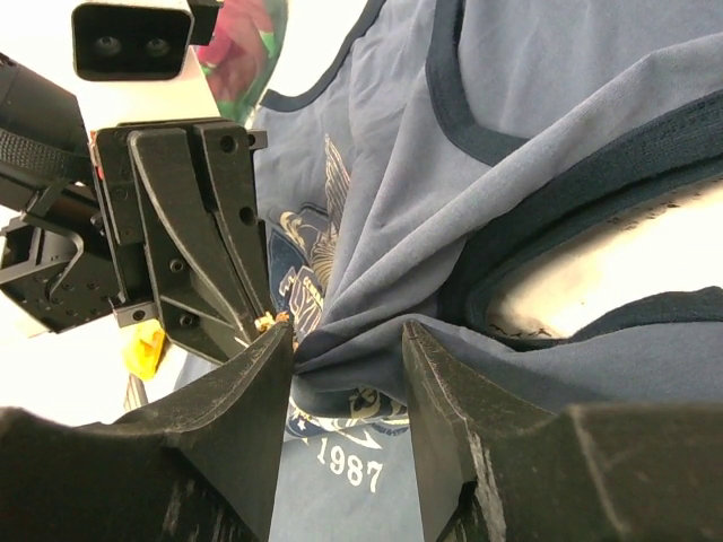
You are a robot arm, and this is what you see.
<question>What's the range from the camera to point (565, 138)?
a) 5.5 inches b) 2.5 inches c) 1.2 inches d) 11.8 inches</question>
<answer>a</answer>
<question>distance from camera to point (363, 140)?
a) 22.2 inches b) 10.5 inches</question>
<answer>b</answer>
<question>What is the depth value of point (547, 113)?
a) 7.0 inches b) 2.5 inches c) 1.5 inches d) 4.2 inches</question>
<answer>a</answer>
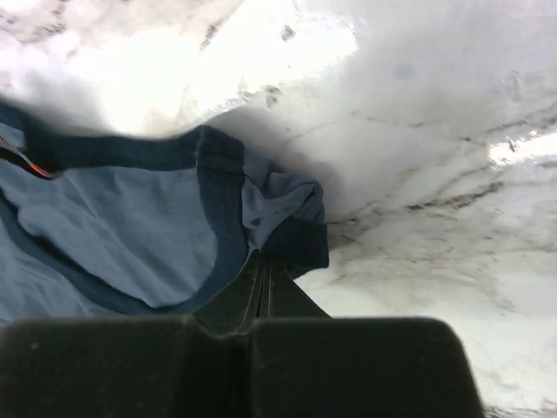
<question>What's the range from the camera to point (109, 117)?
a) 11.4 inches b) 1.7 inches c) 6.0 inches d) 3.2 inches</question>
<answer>c</answer>
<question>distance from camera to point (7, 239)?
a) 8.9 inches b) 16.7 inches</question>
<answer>a</answer>
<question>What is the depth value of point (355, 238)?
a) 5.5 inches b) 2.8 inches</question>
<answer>a</answer>
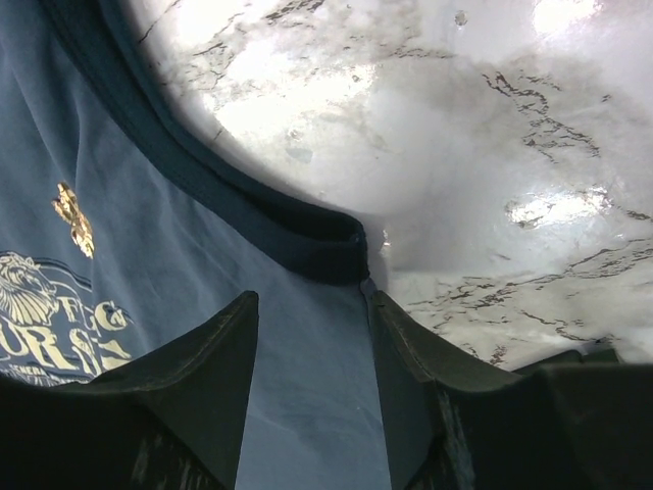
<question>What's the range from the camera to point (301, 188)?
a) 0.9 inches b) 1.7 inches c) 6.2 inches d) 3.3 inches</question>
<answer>c</answer>
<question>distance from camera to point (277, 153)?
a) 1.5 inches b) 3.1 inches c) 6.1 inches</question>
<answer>c</answer>
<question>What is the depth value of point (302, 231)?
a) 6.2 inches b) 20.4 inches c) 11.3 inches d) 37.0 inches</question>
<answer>a</answer>
